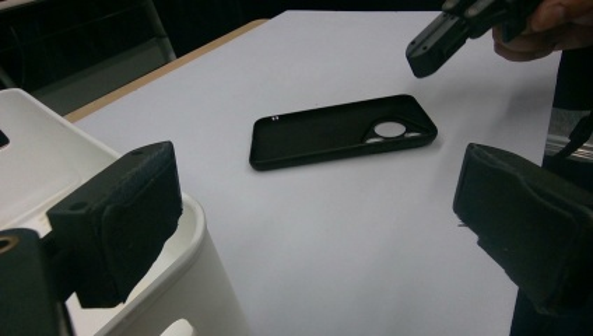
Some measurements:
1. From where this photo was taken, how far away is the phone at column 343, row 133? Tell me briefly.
About 29.8 cm.
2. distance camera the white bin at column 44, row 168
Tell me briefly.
It's 27.4 cm away.
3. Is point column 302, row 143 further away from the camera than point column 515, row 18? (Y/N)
Y
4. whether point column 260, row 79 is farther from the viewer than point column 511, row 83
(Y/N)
Y
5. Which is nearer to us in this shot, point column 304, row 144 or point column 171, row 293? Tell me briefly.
The closer one is point column 171, row 293.
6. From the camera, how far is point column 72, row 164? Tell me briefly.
Roughly 27.6 cm from the viewpoint.
